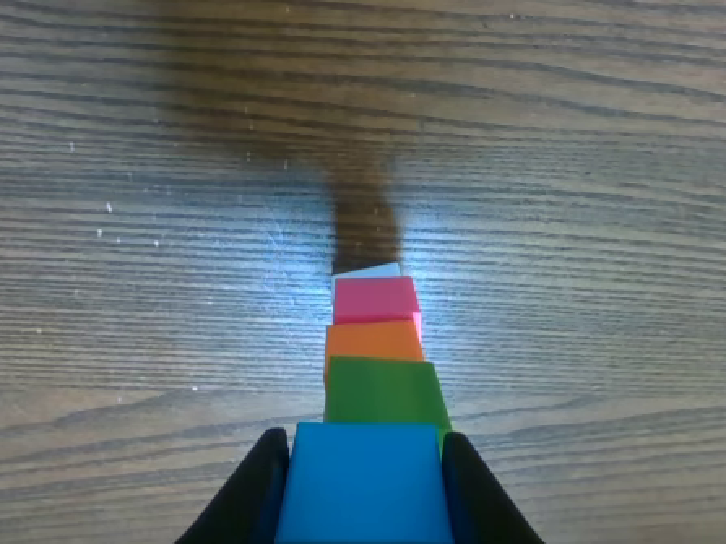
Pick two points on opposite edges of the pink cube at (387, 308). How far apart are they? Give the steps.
True size ~ 2.6 cm
Opposite edges: (333, 308), (419, 308)
Apparent size = 419 - 333 = 86 px
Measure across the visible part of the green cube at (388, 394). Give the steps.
True size ~ 2.7 cm
Opposite edges: (327, 380), (446, 408)
Apparent size = sqrt((446 - 327)**2 + (408 - 380)**2) = 122 px
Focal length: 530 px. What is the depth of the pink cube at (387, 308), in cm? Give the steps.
Distance = focal length * true size / apparent size = 530 * 2.6 / 86 = 16.0 cm
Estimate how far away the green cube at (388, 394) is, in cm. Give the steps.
Distance = focal length * true size / apparent size = 530 * 2.7 / 122 = 11.7 cm
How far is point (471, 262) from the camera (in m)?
0.203
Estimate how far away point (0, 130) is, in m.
0.178
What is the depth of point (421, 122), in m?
0.181
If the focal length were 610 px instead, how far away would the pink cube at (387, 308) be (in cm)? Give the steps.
Distance = focal length * true size / apparent size = 610 * 2.6 / 86 = 18.4 cm
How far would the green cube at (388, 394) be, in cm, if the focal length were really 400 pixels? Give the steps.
Distance = focal length * true size / apparent size = 400 * 2.7 / 122 = 8.9 cm
